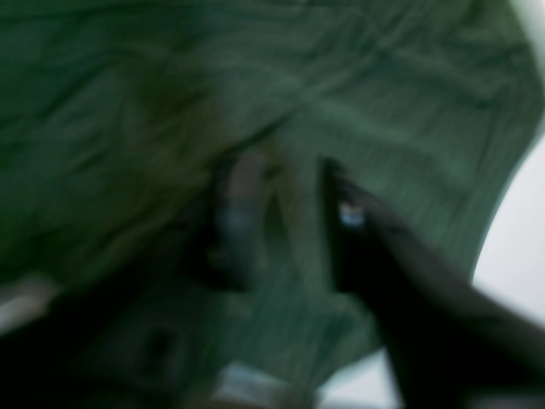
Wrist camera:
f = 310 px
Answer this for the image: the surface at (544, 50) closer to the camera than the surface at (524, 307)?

yep

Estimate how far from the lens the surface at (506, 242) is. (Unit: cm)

23.3 cm

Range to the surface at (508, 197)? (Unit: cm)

22.6 cm

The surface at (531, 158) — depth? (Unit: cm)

22.2 cm

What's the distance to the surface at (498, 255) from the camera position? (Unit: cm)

23.4 cm

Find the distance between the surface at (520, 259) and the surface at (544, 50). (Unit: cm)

15.3 cm

